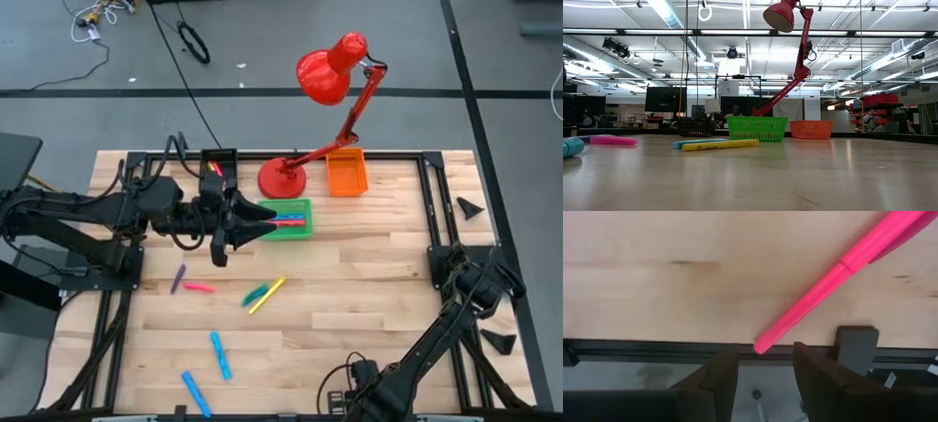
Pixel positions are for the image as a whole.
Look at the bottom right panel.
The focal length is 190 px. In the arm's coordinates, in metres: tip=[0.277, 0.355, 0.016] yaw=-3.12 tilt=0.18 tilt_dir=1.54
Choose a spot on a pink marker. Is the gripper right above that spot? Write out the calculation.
Pink marker: pixel (838, 275)
Spot straight below the gripper: (764, 325)
Gap right in the image: about 0.041 m
Gap up in the image: about 0.038 m
Image right, in the arm's axes = (cos(yaw), sin(yaw)) = (cos(-3.12), sin(-3.12)) = (-1.000, -0.022)
Image up, in the arm's axes = (-sin(yaw), cos(yaw)) = (0.022, -1.000)
Move = gap right * image right + gap up * image up = 0.041 * (-1.000, -0.022) + 0.038 * (0.022, -1.000) = (-0.040, -0.039) m
Target = tip + move = (0.277, 0.355) + (-0.040, -0.039) = (0.237, 0.316) m
Length of the move = sqrt((-0.040)^2 + (-0.039)^2) = 0.056 m
Lined up (within 0.02 m)? 0.056 >= 0.02, so no
